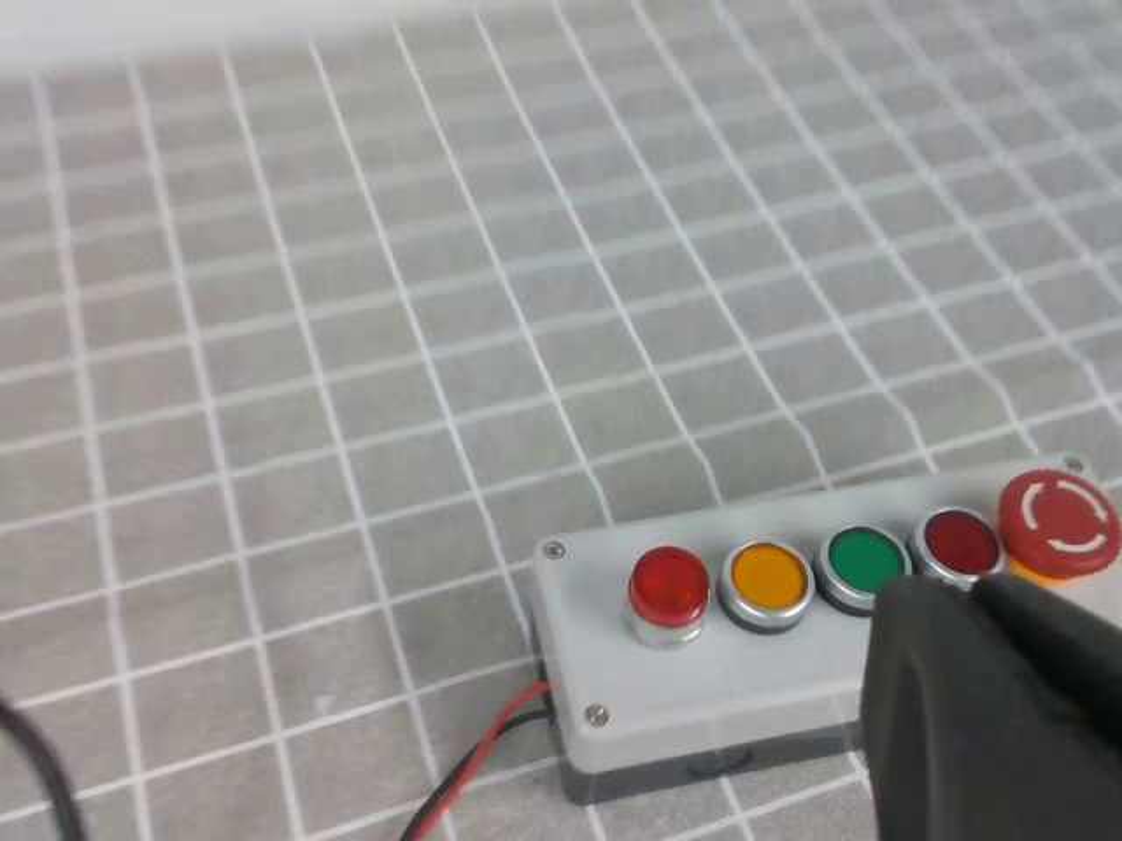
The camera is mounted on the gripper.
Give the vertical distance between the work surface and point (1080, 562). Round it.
8 cm
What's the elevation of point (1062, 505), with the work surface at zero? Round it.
8 cm
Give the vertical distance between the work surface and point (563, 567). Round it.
7 cm
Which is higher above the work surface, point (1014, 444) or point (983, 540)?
point (983, 540)
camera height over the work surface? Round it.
37 cm
